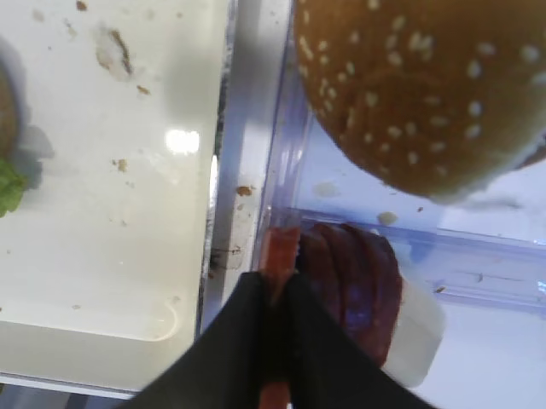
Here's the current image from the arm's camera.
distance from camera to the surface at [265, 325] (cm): 10.5
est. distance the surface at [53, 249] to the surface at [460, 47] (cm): 19.2
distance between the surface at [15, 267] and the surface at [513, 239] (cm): 23.3
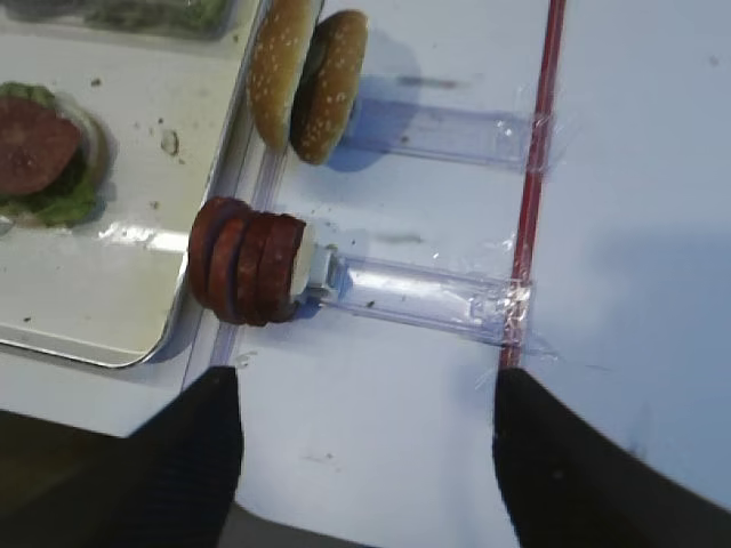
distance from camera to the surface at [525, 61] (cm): 36.6
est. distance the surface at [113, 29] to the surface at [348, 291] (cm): 26.2
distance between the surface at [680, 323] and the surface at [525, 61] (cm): 18.7
